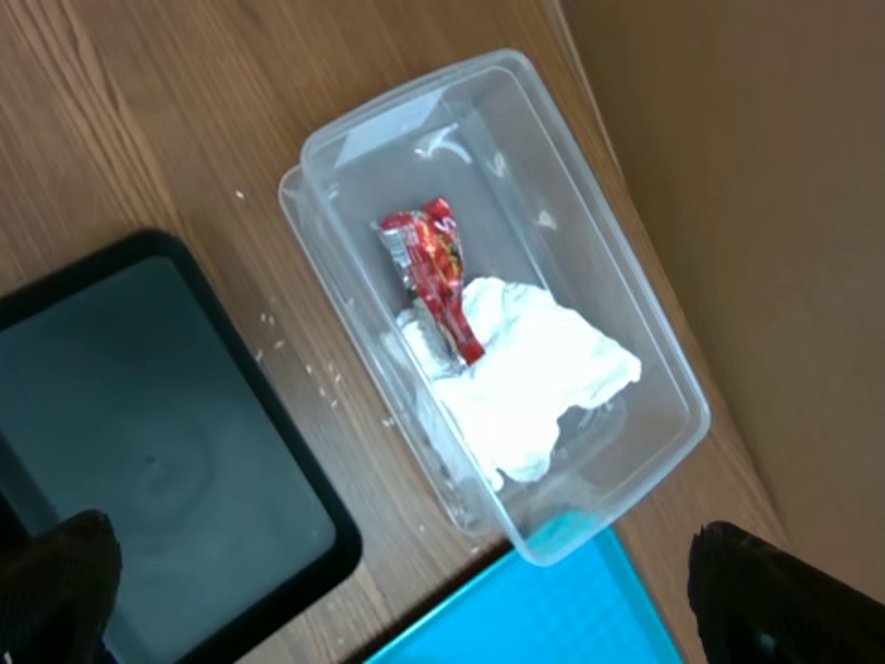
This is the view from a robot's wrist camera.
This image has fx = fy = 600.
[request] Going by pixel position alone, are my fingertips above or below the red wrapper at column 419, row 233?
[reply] Below.
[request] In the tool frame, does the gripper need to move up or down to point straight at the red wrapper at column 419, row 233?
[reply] Down.
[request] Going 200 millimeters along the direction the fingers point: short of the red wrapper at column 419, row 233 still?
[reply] Yep.
